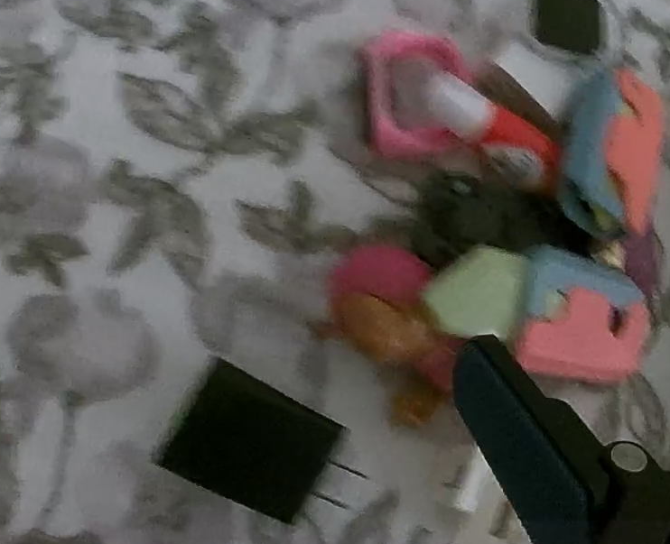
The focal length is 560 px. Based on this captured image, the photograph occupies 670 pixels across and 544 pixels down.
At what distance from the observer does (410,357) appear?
7.08 inches

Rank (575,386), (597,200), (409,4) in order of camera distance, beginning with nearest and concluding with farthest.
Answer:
(597,200), (575,386), (409,4)

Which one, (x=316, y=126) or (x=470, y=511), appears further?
(x=316, y=126)

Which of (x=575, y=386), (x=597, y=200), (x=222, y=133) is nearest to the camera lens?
(x=597, y=200)

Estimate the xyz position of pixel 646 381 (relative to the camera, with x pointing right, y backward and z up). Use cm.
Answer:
(13.4, -20.7, -5.0)

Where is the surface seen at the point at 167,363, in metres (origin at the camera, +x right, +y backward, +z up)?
(-0.061, -0.198, -0.035)

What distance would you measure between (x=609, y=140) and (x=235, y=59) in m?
0.167

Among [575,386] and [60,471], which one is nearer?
[60,471]

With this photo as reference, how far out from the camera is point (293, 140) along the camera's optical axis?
0.745 feet

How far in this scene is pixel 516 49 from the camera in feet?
0.706

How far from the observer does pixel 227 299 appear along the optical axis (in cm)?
20.6

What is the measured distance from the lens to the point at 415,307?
176 millimetres

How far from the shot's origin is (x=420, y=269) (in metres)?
0.182

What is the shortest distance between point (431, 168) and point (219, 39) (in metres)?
0.115

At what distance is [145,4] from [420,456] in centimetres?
24.2

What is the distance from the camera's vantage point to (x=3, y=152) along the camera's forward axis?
0.217m

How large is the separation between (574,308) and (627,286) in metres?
0.034

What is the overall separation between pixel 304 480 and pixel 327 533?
30 millimetres

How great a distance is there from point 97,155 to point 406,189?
132mm

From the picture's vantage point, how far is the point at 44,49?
234 millimetres

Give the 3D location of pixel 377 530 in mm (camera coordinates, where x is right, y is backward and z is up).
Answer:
(19, -187, -94)

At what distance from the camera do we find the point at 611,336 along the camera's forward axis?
0.605 feet

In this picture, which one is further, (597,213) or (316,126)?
(316,126)
